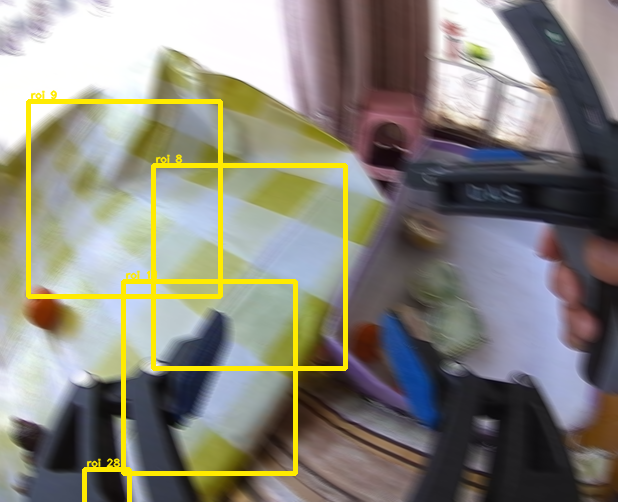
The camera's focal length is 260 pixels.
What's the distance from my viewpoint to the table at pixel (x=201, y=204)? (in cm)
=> 26.2 cm
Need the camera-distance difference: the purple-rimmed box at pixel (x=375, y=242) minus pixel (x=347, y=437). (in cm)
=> 7.1 cm
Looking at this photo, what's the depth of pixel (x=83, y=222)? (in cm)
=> 27.9 cm
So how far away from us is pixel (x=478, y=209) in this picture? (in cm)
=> 9.2 cm
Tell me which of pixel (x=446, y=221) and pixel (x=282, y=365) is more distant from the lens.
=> pixel (x=446, y=221)
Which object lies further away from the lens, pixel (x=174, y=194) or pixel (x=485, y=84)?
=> pixel (x=485, y=84)
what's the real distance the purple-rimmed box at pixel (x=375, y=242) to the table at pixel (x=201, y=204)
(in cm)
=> 18.2 cm
